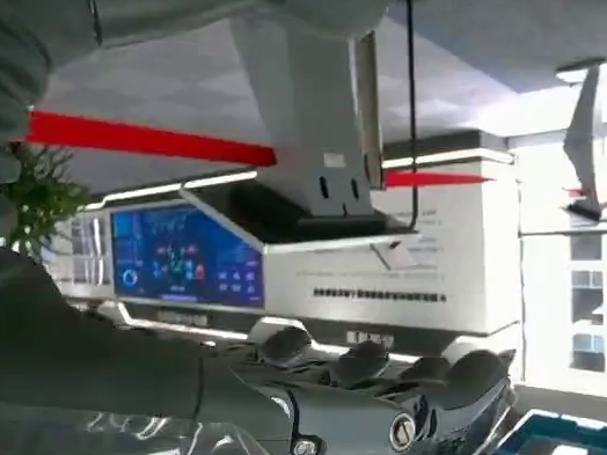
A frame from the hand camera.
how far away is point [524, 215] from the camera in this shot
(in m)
5.5 m
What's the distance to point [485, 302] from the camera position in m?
5.0 m
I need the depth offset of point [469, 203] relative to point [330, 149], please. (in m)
4.0 m
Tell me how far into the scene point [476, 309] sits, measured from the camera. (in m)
5.0 m
